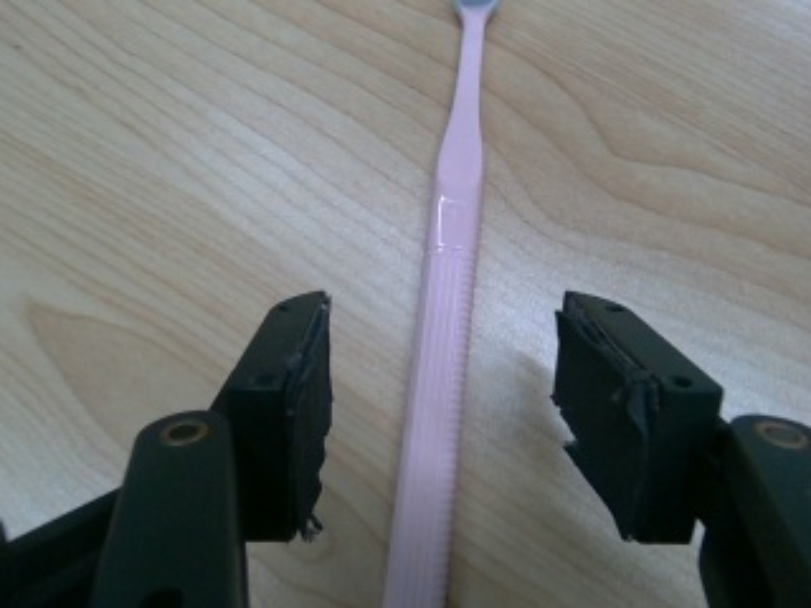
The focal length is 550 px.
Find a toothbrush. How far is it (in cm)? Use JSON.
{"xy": [419, 563], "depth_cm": 12.0}
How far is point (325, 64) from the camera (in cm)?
16.0
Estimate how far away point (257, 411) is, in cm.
7.1
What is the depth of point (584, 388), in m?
0.089
